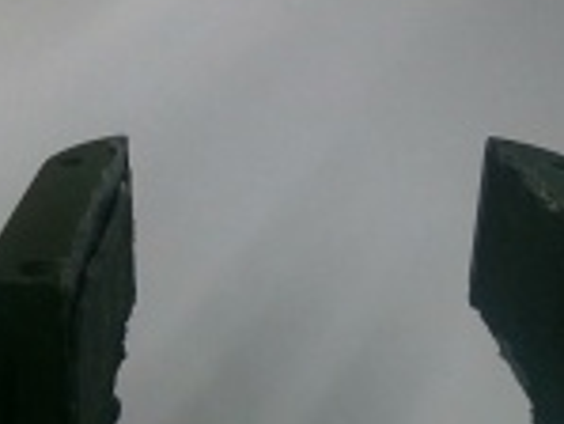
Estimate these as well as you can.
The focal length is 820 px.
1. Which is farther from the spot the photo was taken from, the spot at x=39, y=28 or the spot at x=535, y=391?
spot at x=39, y=28
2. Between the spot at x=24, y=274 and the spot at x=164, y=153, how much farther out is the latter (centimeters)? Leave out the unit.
12.9
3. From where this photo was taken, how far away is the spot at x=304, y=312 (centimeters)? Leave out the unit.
18.9
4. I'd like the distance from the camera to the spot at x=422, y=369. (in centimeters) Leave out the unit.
18.7
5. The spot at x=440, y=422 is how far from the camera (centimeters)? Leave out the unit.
18.2
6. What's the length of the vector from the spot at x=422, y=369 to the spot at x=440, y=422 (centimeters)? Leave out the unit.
1.2
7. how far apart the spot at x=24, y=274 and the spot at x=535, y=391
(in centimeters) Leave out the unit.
5.5
